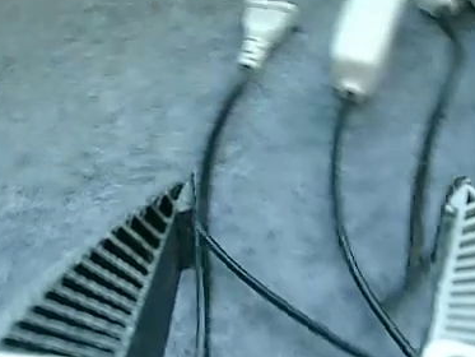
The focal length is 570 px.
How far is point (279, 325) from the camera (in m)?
0.20
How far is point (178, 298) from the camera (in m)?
0.21
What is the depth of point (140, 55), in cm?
27.3
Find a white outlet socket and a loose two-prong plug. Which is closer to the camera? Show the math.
White outlet socket: at (369, 32), depth ≈ 22.6 cm
Loose two-prong plug: at (265, 29), depth ≈ 25.8 cm
Comparison: 22.6 < 25.8
Answer: white outlet socket
